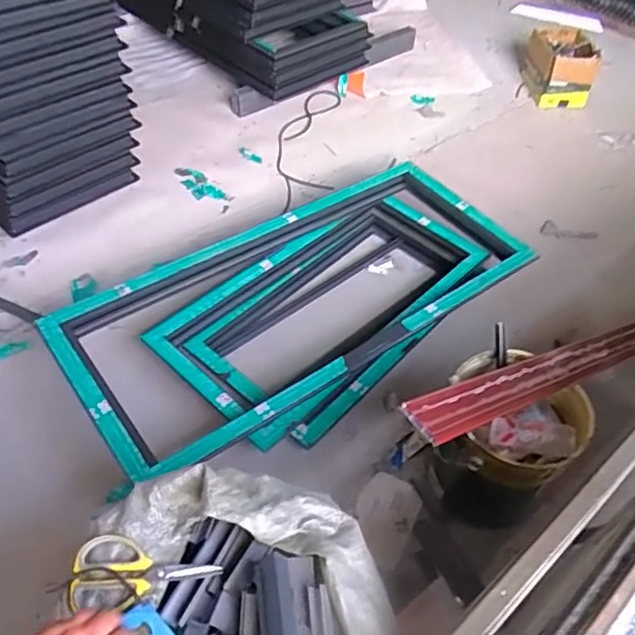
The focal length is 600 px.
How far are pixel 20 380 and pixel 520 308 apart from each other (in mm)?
1401

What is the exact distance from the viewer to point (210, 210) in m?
2.139

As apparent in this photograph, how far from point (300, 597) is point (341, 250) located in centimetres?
136.5

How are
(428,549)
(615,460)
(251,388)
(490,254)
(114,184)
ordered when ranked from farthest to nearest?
(114,184), (490,254), (251,388), (428,549), (615,460)

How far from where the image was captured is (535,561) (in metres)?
0.679

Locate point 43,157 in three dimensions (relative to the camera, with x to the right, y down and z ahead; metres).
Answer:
(-0.834, -0.489, 1.818)

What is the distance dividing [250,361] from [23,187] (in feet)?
2.933

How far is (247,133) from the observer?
2535 mm

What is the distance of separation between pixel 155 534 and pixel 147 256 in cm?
144.3

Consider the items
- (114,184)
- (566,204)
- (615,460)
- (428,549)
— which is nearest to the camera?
(615,460)

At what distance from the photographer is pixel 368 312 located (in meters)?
1.864

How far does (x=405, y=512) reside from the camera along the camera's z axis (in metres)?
1.449

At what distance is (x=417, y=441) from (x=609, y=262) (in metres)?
1.092

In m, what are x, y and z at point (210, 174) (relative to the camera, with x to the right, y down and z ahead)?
(-0.407, -0.547, 2.281)

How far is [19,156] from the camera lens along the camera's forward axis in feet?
5.865

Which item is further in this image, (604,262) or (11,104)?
(604,262)

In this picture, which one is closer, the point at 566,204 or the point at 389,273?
the point at 389,273

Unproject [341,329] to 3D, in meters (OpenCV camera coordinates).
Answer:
(0.073, 0.036, 1.818)

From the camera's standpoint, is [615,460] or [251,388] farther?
[251,388]

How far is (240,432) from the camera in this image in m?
1.346

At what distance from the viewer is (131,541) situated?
0.728 metres

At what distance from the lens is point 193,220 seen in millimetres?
2103

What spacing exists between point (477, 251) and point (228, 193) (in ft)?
3.135
